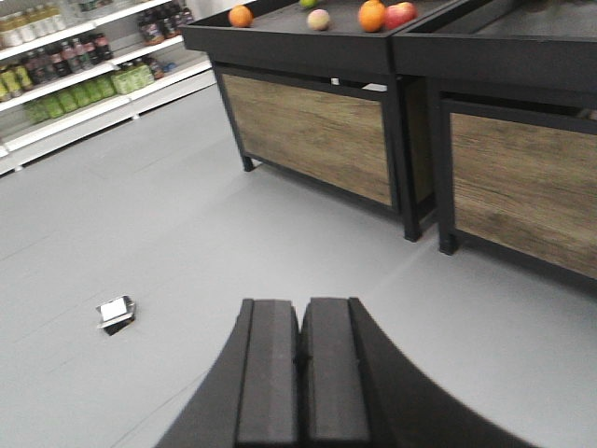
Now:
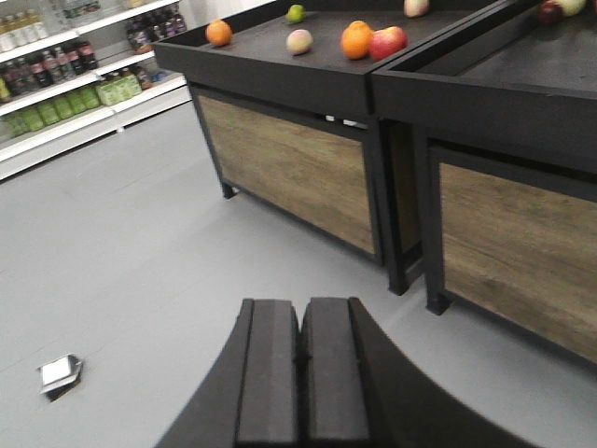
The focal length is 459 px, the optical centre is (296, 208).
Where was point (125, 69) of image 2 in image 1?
[138, 59]
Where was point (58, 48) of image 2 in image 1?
[76, 39]
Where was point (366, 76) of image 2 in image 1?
[388, 38]
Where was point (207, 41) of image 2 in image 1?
[230, 24]
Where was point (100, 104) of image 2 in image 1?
[115, 92]
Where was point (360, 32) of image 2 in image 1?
[375, 8]
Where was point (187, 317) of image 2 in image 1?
[224, 269]
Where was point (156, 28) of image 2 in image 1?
[166, 21]
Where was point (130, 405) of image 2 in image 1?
[182, 338]
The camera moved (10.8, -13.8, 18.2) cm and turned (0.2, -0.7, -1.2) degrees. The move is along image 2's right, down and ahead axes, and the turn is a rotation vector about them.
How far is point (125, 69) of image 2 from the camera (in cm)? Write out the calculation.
Match in image 1: (138, 59)
Lens distortion: small
With the camera's turn undone = (138, 59) rotated by (-0.2, 0.7, 1.2) degrees = (148, 58)
Parallax in x = 148 - 125 = 23 px
Pixels from centre = 148 - 296 = -148 px
Depth = (focal length × move right - pixels from centre × move ahead) / parallax = (459 × 10.8 - (-148) × 18.2) / 23 = (4957.2 - (-2693.6)) / 23 = 7650.8 / 23 = 332.6 cm
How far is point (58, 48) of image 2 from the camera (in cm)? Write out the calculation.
Match in image 1: (76, 39)
Lens distortion: small
With the camera's turn undone = (76, 39) rotated by (-0.2, 0.7, 1.2) degrees = (87, 37)
Parallax in x = 87 - 58 = 29 px
Pixels from centre = 87 - 296 = -209 px
Depth = (focal length × move right - pixels from centre × move ahead) / parallax = (459 × 10.8 - (-209) × 18.2) / 29 = (4957.2 - (-3803.8)) / 29 = 8761 / 29 = 302.1 cm
